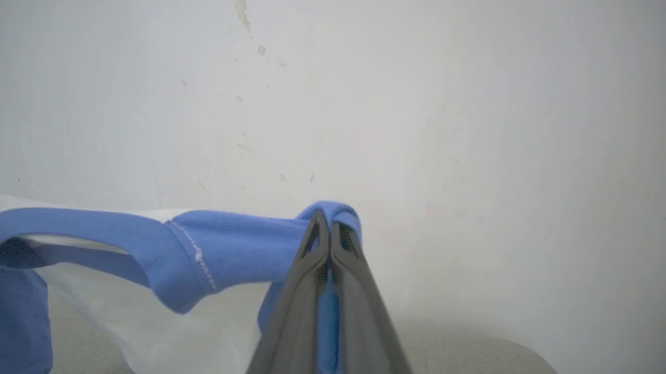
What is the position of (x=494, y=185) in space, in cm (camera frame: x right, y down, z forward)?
(30.8, -0.3, 47.3)

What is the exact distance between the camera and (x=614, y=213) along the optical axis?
44.8 centimetres

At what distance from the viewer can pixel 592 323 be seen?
0.52 m

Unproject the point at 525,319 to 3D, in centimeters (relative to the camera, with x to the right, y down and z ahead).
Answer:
(42.9, 29.2, 54.3)

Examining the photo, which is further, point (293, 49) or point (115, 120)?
point (115, 120)

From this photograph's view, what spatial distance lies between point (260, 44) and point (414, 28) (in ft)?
0.93

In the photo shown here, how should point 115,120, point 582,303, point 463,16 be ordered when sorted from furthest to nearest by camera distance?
point 115,120 → point 582,303 → point 463,16

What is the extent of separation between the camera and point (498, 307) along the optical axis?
1.793 ft

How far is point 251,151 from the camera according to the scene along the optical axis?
54.5 cm

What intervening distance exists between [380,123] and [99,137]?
2.223 ft

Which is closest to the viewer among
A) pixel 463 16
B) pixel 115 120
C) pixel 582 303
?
pixel 463 16

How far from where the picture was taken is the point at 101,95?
23.09 inches

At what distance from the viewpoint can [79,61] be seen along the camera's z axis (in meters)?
0.57

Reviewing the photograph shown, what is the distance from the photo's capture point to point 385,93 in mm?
466

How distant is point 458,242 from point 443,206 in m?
0.09

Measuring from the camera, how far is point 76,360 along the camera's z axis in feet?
1.28

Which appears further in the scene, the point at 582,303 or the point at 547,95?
the point at 582,303

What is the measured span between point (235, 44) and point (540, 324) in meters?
0.87

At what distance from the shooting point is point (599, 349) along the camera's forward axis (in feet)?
1.75

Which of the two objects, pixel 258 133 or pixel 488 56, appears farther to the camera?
pixel 258 133

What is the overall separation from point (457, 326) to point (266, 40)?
29.00 inches

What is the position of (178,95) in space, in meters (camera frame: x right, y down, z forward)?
(-0.327, -0.197, 0.549)

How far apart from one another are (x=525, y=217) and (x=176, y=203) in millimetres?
763
